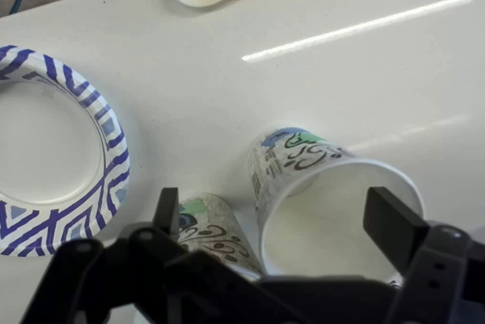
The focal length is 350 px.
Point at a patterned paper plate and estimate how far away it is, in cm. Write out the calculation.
Position in the image: (17, 162)
Edges: (15, 47), (15, 255)
Size in the image = 255 - 47 = 208 px
True size ≈ 14.8 cm
Distance = focal length · true size / size in the image = 350 · 14.8 / 208 = 24.9 cm
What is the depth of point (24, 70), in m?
0.22
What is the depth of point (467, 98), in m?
0.28
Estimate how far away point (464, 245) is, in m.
0.11
